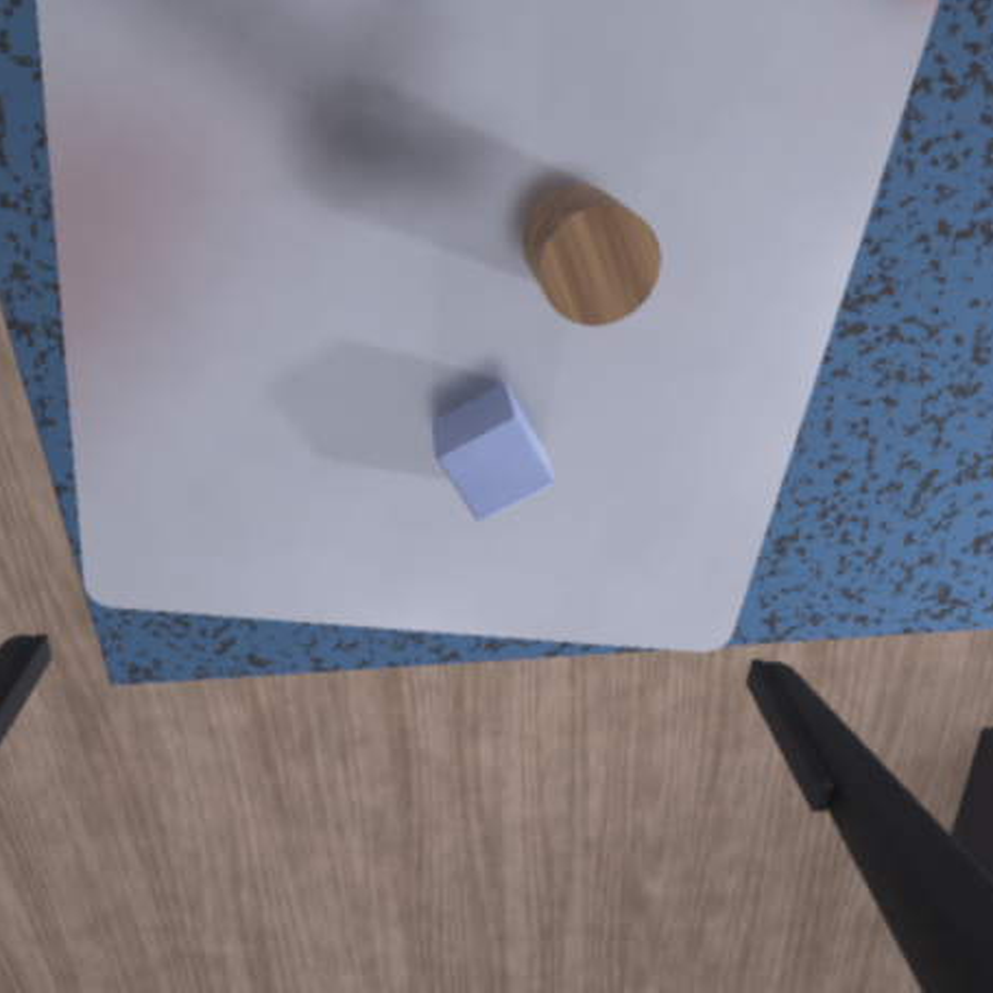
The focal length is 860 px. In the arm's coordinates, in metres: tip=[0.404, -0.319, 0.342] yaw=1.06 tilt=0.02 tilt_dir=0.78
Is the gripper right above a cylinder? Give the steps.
Cylinder: pixel (590, 256)
Where the gripper would land: (397, 270)
Offset right in the image ≈ 0.067 m
Offset up in the image ≈ 0.018 m
Image right, in the arm's axes = (cos(yaw), sin(yaw)) = (cos(1.06), sin(1.06)) = (0.489, 0.872)
Image up, in the arm's axes = (-sin(yaw), cos(yaw)) = (-0.872, 0.489)
Move = offset right · image right + offset up · image up = 0.067 · (0.489, 0.872) + 0.018 · (-0.872, 0.489) = (0.017, 0.067) m
Target = tip + move = (0.404, -0.319) + (0.017, 0.067) = (0.421, -0.252) m
Length of the move = √(0.017² + 0.067²) = 0.069 m
Lined up (within 0.02 m)? 0.069 ≥ 0.02, so no
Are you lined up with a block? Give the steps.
Block: pixel (492, 452)
Where the gripper would land: (397, 270)
Offset right in the image ≈ 0.040 m
Offset up in the image ≈ -0.063 m
Image right, in the arm's axes = (cos(yaw), sin(yaw)) = (cos(1.06), sin(1.06)) = (0.489, 0.872)
Image up, in the arm's axes = (-sin(yaw), cos(yaw)) = (-0.872, 0.489)
Move = offset right · image right + offset up · image up = 0.040 · (0.489, 0.872) + (-0.063) · (-0.872, 0.489) = (0.074, 0.004) m
Target = tip + move = (0.404, -0.319) + (0.074, 0.004) = (0.478, -0.315) m
Length of the move = √(0.074² + 0.004²) = 0.074 m
Lined up (within 0.02 m)? 0.074 ≥ 0.02, so no
